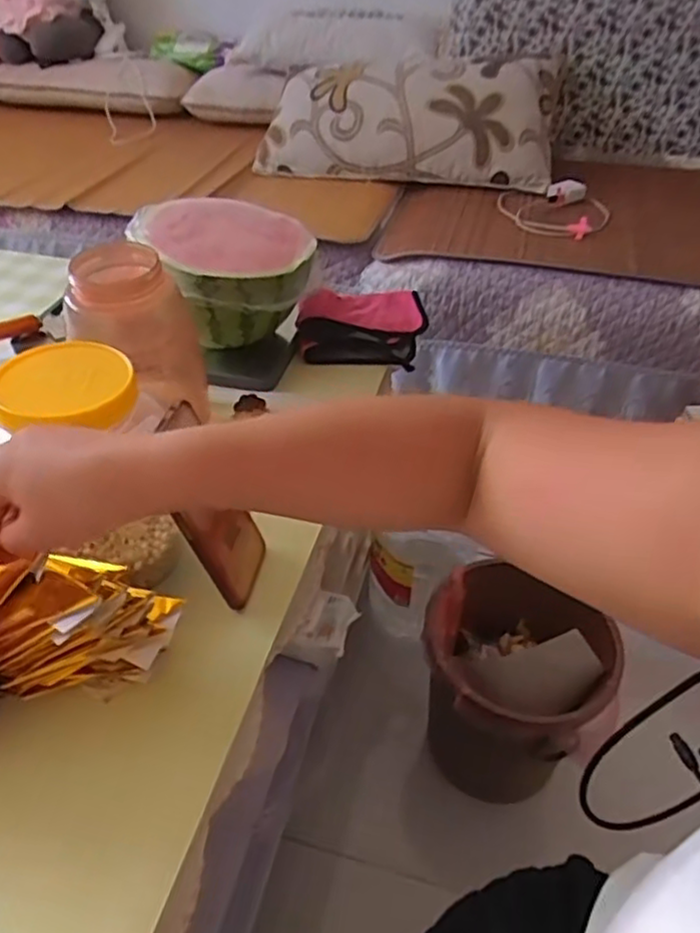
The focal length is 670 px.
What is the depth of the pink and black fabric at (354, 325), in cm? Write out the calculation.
Opposite edges: (296, 320), (426, 329)
True span ≈ 16.9 cm
Span in pixels = √((426 - 296)² + (329 - 320)²) = 130 px
Depth = focal length × true span / span in pixels = 670 × 16.9 / 130 = 87.1 cm
